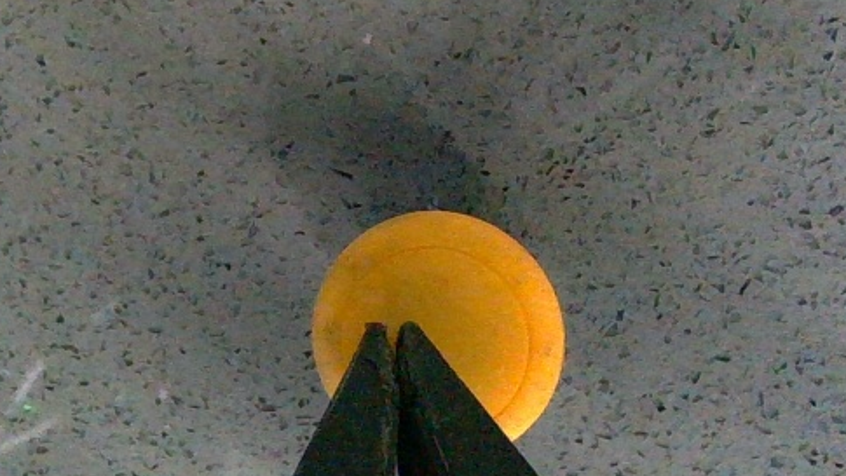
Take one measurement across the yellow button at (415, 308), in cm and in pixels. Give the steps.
Actual span ≈ 3.7 cm
Endpoints: (324, 286), (564, 346)
Apparent span = √((564 − 324)² + (346 − 286)²) = 247 px
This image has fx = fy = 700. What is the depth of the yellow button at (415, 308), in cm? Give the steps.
Depth = focal length × actual span ÷ apparent span = 700 × 3.7 ÷ 247 = 10.5 cm
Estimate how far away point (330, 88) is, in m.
0.166
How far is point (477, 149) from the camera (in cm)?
16.0
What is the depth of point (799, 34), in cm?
14.9
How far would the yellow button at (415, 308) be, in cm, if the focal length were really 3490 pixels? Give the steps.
Depth = focal length × actual span ÷ apparent span = 3490 × 3.7 ÷ 247 = 52.3 cm
